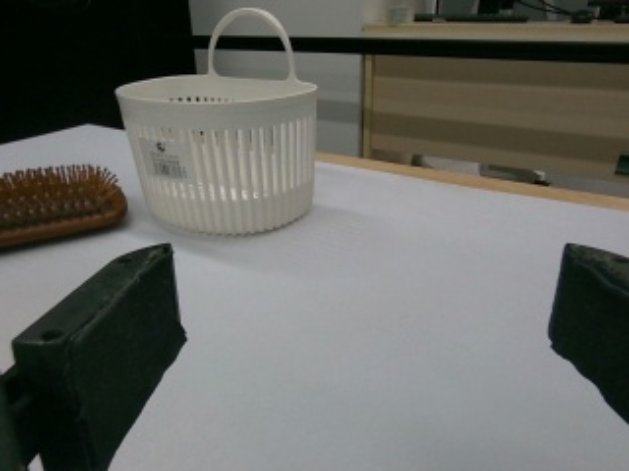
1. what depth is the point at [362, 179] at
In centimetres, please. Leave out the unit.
43.6
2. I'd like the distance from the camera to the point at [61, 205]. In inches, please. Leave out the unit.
12.8
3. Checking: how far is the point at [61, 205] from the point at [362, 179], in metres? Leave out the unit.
0.266
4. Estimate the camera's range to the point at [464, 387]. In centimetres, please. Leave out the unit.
19.0
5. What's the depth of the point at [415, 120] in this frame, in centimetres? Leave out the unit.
145.3
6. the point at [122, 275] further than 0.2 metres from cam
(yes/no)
no
